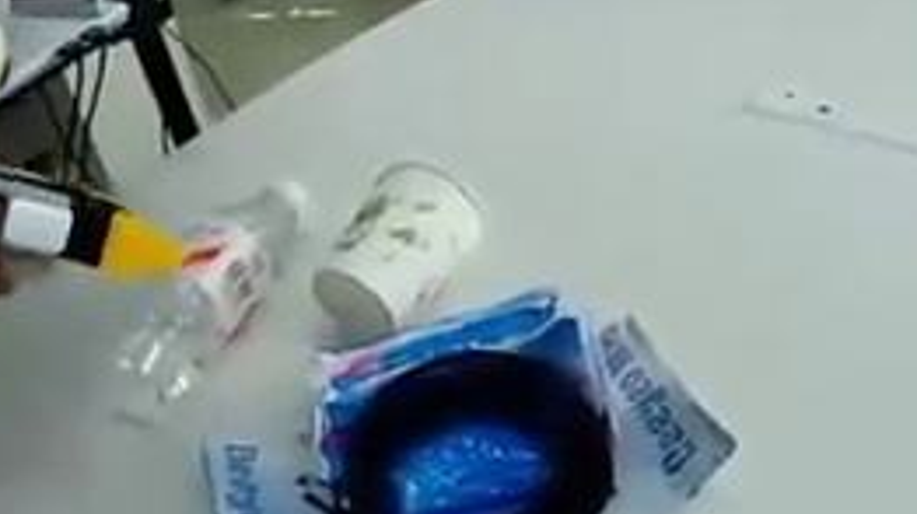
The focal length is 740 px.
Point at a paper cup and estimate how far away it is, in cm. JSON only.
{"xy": [418, 222], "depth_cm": 36.7}
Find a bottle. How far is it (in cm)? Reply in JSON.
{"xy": [246, 239], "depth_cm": 39.8}
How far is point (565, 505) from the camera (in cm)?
27.9
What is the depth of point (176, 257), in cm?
33.0
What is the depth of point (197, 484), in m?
0.330
